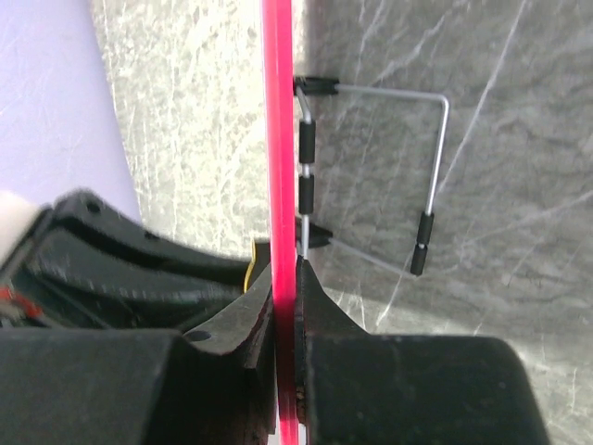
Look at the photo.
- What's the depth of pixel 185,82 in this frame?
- roughly 495 millimetres
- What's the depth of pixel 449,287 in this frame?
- roughly 302 millimetres
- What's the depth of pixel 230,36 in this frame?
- roughly 402 millimetres
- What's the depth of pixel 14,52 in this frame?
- roughly 617 millimetres
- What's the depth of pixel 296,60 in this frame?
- roughly 345 millimetres
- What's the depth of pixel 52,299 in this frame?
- roughly 162 millimetres
